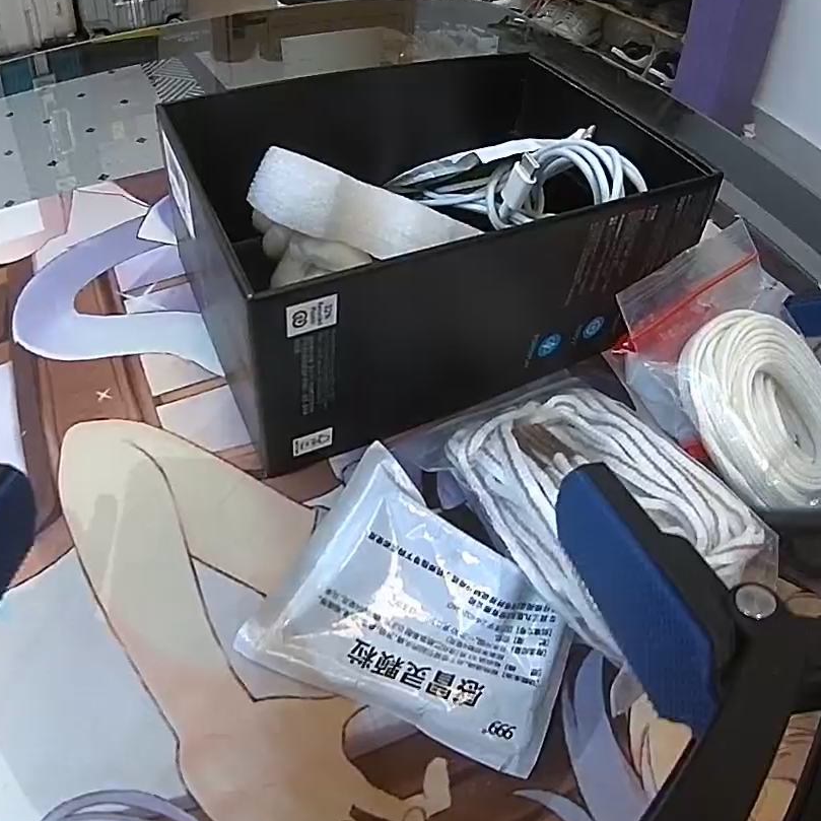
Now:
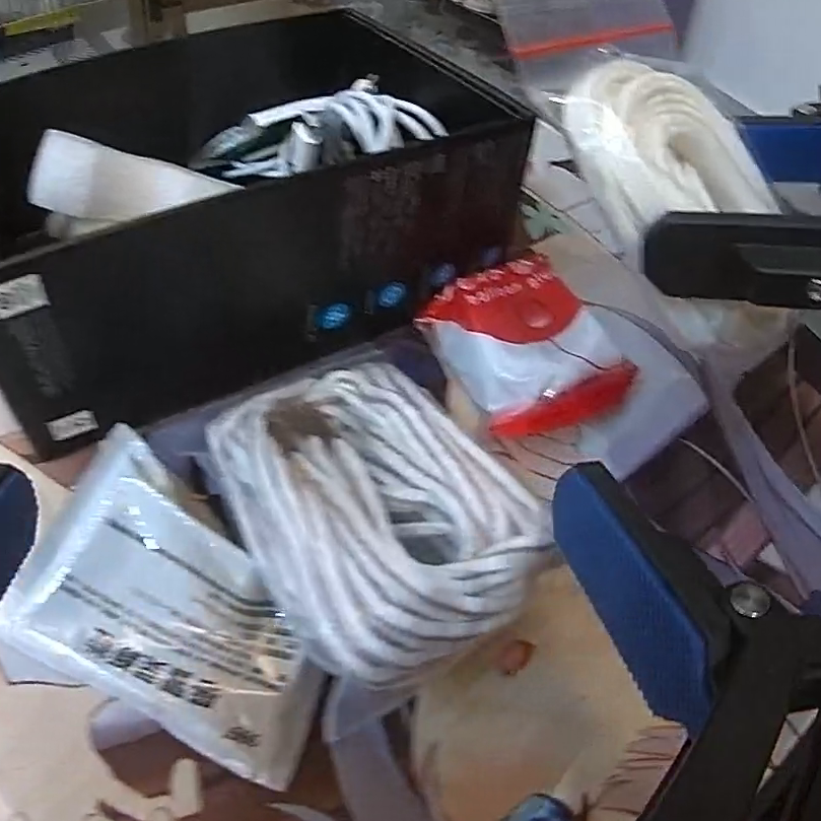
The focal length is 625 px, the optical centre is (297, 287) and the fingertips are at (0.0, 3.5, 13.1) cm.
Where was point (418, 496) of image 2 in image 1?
[654, 504]
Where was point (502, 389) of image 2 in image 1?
[693, 415]
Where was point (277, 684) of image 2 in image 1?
[531, 679]
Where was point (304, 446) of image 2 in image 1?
[554, 461]
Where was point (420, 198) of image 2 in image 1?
[634, 242]
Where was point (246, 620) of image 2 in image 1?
[499, 622]
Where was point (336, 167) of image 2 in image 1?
[582, 212]
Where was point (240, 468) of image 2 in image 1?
[494, 482]
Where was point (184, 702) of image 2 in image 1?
[447, 703]
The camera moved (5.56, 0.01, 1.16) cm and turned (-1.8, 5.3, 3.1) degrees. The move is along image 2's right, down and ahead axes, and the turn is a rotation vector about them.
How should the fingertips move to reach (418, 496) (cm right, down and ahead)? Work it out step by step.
Match in image 1: (654, 504)
Lens distortion: too large to triangulate
Estimated depth ~ 12.6 cm
Right of the camera ~ 2.6 cm
Down from the camera ~ 4.5 cm
From the fingertips = (right, down, depth) - fingertips = (2.6, 4.5, 12.6) - (0.0, 3.5, 13.1) = (2.6, 1.0, -0.5) cm
Between the fingers? maybe
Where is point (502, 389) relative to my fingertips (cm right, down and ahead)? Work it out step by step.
Match in image 1: (693, 415)
Lens distortion: too large to triangulate
Estimated depth ~ 17.7 cm
Right of the camera ~ 6.1 cm
Down from the camera ~ 3.0 cm
From the fingertips = (right, down, depth) - fingertips = (6.1, 3.0, 17.7) - (0.0, 3.5, 13.1) = (6.1, -0.5, 4.6) cm
Between the fingers? no
